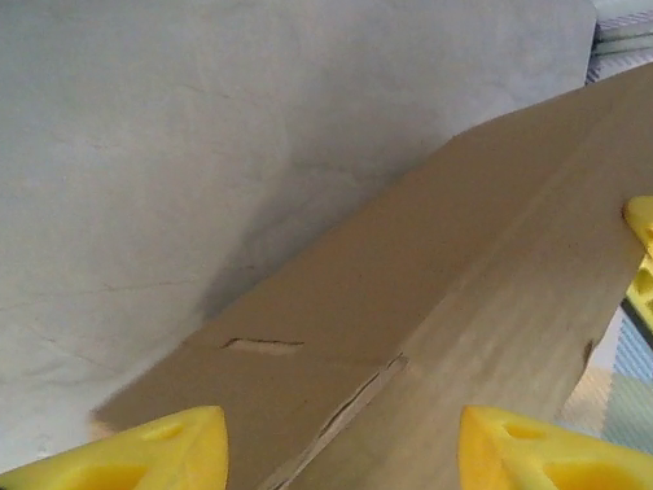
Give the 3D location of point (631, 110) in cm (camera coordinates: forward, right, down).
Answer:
(25.1, 15.5, -6.8)

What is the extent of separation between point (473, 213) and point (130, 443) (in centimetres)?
17.7

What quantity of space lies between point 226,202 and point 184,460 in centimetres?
27.6

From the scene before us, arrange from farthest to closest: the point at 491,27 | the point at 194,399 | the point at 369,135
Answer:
the point at 491,27, the point at 369,135, the point at 194,399

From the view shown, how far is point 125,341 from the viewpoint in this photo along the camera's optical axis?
0.303m

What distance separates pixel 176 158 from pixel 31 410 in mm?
160

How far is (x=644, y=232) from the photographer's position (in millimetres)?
206

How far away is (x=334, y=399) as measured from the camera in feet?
0.449

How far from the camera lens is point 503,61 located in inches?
21.38

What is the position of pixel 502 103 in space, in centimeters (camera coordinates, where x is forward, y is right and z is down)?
(55.1, 19.3, -15.6)

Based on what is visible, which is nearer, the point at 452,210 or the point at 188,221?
the point at 452,210

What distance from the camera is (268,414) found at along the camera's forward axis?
151mm

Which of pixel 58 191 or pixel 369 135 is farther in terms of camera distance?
pixel 369 135

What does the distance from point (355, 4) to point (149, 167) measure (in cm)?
21.1

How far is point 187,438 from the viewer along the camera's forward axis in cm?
7.6

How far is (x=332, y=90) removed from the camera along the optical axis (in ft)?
1.268

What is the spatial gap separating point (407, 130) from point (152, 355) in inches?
11.10

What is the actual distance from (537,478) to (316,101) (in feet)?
1.129

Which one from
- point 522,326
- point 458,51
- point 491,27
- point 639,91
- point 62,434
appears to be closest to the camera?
point 522,326

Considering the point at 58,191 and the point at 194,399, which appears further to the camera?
the point at 58,191

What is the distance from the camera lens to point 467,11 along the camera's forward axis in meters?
0.489

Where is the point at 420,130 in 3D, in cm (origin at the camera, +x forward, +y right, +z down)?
(46.2, 8.6, -10.5)

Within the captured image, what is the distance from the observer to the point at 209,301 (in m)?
0.338
